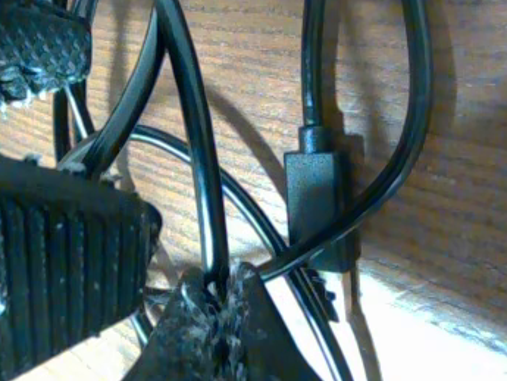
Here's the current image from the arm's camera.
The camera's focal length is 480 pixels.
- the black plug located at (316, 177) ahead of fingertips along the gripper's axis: 0.8 in
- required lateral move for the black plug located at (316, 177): Right
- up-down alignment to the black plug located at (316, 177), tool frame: Up: 0.8 in
